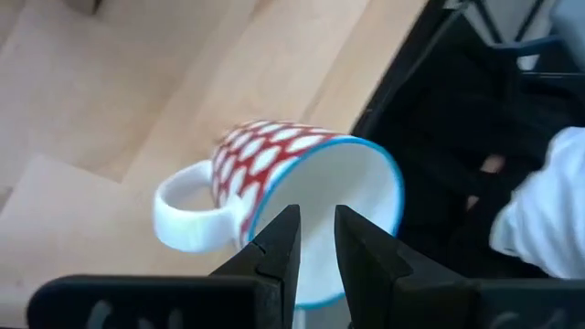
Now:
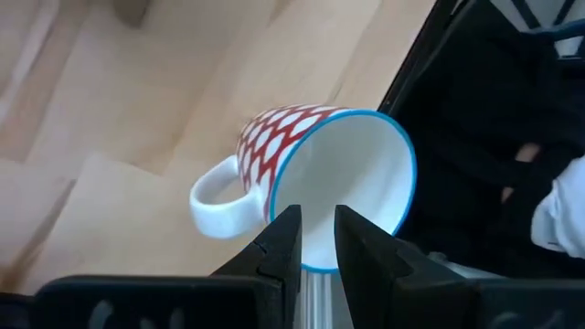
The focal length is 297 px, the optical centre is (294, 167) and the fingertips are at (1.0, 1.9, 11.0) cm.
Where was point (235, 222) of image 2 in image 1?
[205, 236]
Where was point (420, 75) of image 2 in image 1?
[400, 86]
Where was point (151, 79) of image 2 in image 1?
[109, 76]
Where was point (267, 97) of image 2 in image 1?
[244, 103]
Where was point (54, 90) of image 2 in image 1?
out of view
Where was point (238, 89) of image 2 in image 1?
[211, 92]
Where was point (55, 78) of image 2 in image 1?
out of view
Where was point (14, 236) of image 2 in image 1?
out of view
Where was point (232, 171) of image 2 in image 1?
[204, 176]
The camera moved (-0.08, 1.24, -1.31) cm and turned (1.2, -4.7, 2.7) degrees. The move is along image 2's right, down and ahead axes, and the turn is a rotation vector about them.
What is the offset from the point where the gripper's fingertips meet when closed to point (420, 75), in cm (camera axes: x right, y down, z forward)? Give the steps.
Match in image 1: (400, 86)
Lens distortion: small
Corrected for the turn = (400, 86) rotated by (-1.2, 4.7, -2.7) degrees = (424, 84)
Disparity in y = 84 - 75 = 9 px, too small to triangulate
Estimated depth ≈ 27.8 cm
Right of the camera = (x - centre x) · depth / focal length = (420 - 294) · 27.8 / 297 = 11.8 cm
Down from the camera = (y - centre y) · depth / focal length = (75 - 167) · 27.8 / 297 = -8.6 cm
Offset = (right, down, depth) - fingertips = (11.8, -8.6, 27.8) - (1.0, 1.9, 11.0) = (10.8, -10.5, 16.8) cm
Would closing now pinch that exact spot? no
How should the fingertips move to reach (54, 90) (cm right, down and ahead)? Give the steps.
Match in image 1: out of view, so can't triangulate
Estimated depth ≈ 16.9 cm
Right of the camera ≈ -13.9 cm
Down from the camera ≈ -4.5 cm
Offset = (right, down, depth) - fingertips = (-13.9, -4.5, 16.9) - (1.0, 1.9, 11.0) = (-14.9, -6.4, 5.9) cm
Would closing now pinch that exact spot? no
